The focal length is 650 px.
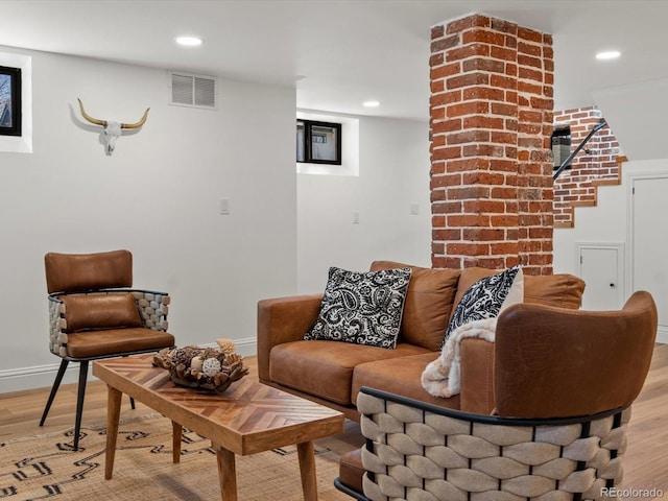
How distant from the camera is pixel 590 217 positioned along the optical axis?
20.9 ft

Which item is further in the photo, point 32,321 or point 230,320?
point 230,320

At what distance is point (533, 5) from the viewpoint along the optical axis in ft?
11.3

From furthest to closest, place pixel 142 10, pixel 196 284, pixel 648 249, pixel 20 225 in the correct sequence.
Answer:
1. pixel 648 249
2. pixel 196 284
3. pixel 20 225
4. pixel 142 10

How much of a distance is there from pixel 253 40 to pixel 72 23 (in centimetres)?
105

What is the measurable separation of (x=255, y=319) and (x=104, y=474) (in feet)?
8.65

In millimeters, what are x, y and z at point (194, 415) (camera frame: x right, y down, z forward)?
(-443, 526, 2062)

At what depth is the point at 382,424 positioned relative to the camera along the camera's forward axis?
1.54 metres

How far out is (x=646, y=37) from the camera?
4027mm

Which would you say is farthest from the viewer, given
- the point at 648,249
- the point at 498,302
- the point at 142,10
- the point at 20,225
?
the point at 648,249

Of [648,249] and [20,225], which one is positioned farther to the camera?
[648,249]

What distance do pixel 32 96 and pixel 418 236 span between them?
14.4 ft

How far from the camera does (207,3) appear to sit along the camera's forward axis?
11.1 ft

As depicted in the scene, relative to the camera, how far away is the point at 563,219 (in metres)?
6.85

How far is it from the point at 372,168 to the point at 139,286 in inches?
123

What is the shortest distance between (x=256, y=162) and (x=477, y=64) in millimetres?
2246

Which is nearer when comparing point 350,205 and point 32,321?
point 32,321

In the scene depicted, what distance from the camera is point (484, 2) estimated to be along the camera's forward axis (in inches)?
134

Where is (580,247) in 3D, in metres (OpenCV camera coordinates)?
(2.45, -0.03, 6.45)

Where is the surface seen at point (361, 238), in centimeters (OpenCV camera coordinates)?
(30, -13, 697)

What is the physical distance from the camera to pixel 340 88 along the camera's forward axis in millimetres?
5523

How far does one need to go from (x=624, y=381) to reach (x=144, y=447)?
239 centimetres

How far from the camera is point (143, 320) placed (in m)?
3.80
